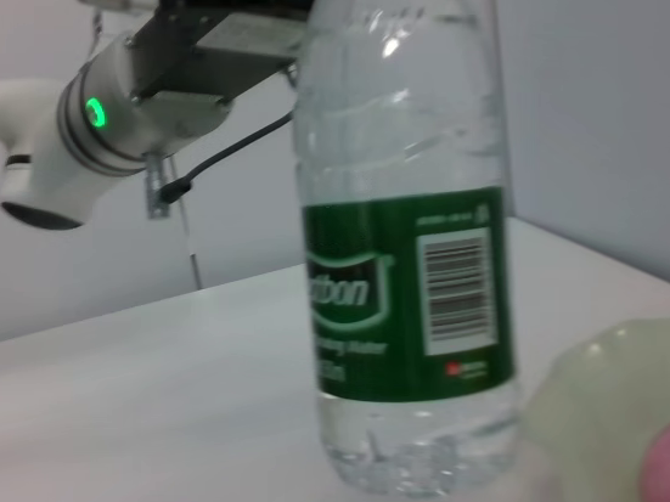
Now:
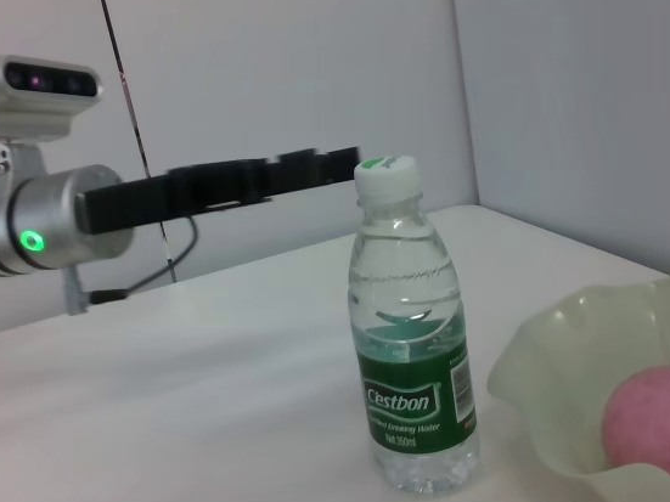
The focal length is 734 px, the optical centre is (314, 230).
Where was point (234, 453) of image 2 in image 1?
[250, 481]
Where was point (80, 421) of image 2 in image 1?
[96, 436]
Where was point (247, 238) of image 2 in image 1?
[273, 247]
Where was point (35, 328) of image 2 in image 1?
[57, 334]
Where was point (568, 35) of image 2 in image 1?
[612, 47]
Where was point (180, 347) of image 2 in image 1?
[200, 360]
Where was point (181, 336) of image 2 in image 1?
[202, 348]
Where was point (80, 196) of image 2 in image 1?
moved
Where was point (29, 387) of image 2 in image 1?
[48, 396]
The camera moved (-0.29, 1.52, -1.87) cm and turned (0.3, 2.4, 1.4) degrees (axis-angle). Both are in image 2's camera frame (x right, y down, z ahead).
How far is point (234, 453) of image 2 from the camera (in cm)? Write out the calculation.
In image 1: (250, 481)
Lens distortion: small
With the camera's turn undone = (250, 481) rotated by (-0.3, -2.4, -1.4) degrees = (225, 488)
Disparity in y = 488 − 453 = 35 px
Pixels from centre = 488 − 230 = 258 px
Depth = (focal length × move down − pixels from centre × move ahead) / disparity = (734 × 1.52 − 258 × (-1.87)) / 35 = (1115.68 − (-482.46)) / 35 = 1598.14 / 35 = 45.7 cm
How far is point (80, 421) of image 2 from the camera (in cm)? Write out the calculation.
In image 1: (96, 436)
Lens distortion: small
With the camera's turn undone = (96, 436) rotated by (-0.3, -2.4, -1.4) degrees = (67, 449)
Disparity in y = 449 − 421 = 28 px
Pixels from centre = 449 − 230 = 219 px
Depth = (focal length × move down − pixels from centre × move ahead) / disparity = (734 × 1.52 − 219 × (-1.87)) / 28 = (1115.68 − (-409.53)) / 28 = 1525.21 / 28 = 54.5 cm
